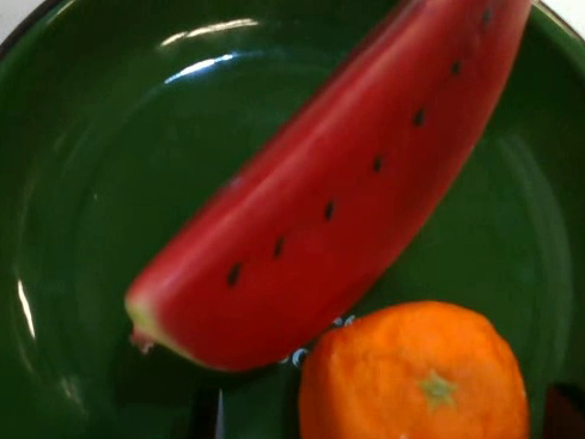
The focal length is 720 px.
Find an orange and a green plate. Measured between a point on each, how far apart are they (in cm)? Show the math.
Orange: at (415, 407), depth ~ 18.1 cm
Green plate: at (117, 108), depth ~ 25.2 cm
Gap in the image plane ~ 12.6 cm
Depth gap = 25.2 - 18.1 = 7.1 cm
Straight-line distance = sqrt(gap in the image plane**2 + depth gap**2) = sqrt(12.6**2 + 7.1**2) = 14.5 cm
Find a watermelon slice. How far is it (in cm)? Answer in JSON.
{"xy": [290, 243], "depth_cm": 17.6}
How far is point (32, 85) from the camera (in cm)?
23.3
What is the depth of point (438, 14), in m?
0.175
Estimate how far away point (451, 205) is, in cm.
24.9
